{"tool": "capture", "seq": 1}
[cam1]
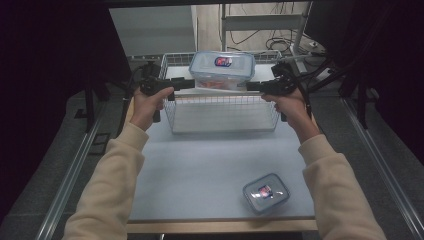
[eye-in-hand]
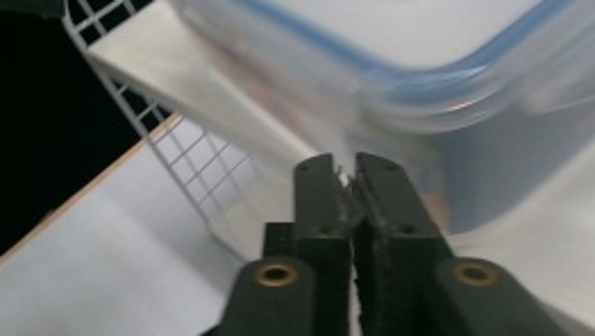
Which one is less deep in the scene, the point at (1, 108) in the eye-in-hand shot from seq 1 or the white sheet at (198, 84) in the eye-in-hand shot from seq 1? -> the white sheet at (198, 84) in the eye-in-hand shot from seq 1
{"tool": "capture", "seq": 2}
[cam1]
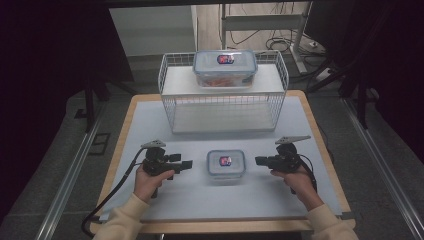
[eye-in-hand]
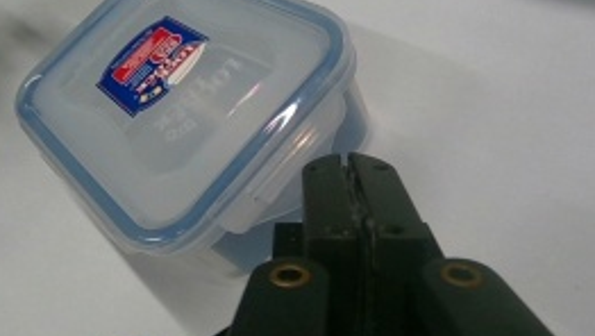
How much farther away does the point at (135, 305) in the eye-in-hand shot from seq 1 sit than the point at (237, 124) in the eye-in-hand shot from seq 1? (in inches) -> 8.3 inches
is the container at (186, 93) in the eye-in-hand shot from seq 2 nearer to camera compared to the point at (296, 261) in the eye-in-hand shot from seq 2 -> nope
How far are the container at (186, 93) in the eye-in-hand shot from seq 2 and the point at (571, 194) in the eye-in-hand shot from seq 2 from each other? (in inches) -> 4.8 inches
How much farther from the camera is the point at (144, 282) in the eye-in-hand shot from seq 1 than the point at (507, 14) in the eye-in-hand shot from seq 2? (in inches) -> 9.9 inches
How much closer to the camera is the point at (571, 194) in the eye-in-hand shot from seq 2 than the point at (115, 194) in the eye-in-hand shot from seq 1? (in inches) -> 15.3 inches
